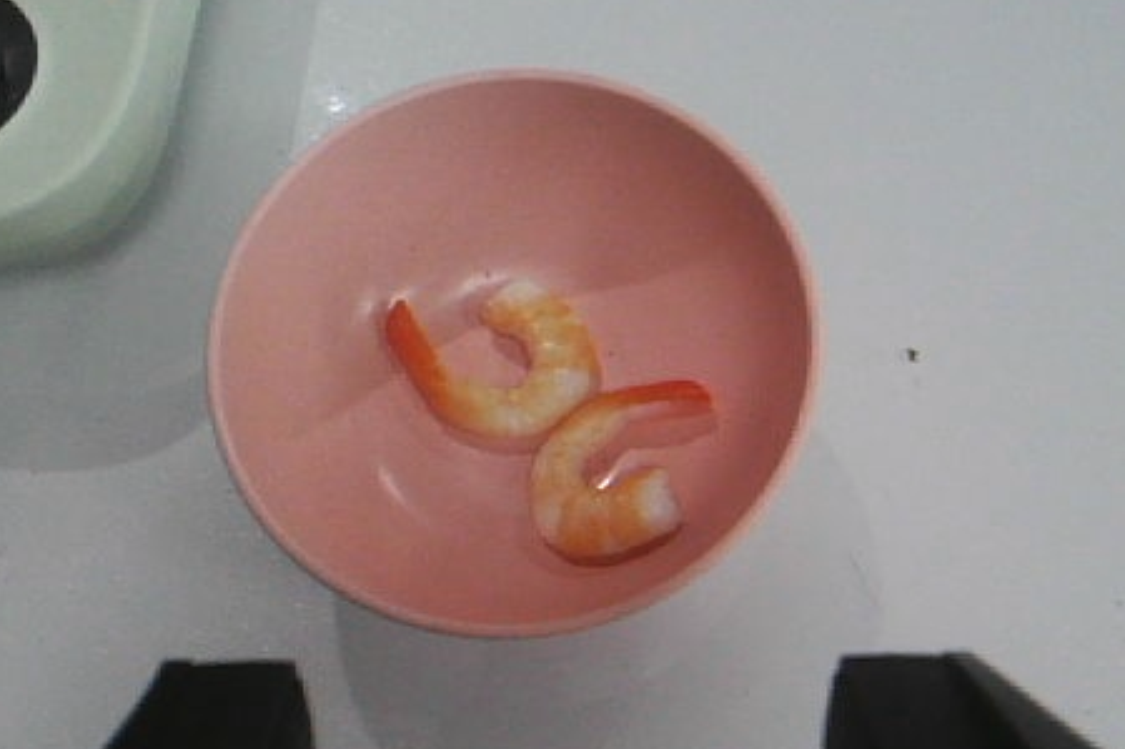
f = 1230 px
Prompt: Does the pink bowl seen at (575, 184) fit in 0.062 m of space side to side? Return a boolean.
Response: False

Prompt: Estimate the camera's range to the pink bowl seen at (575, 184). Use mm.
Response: Approximately 309 mm

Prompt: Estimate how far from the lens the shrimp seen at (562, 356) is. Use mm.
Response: Approximately 317 mm

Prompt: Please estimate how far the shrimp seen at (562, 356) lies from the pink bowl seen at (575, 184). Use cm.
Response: Approximately 4.4 cm

